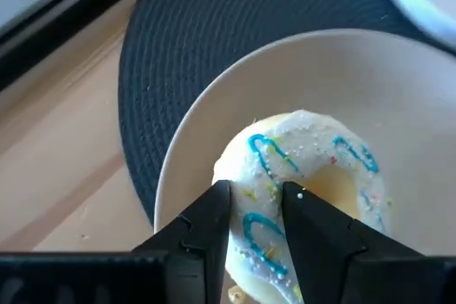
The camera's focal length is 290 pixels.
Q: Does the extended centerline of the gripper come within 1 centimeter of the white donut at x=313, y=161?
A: no
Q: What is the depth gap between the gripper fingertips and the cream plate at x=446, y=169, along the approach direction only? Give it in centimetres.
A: approx. 5.4 centimeters
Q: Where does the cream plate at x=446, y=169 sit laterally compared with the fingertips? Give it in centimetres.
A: right 11.2 centimeters
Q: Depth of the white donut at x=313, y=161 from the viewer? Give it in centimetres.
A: approx. 10.8 centimeters
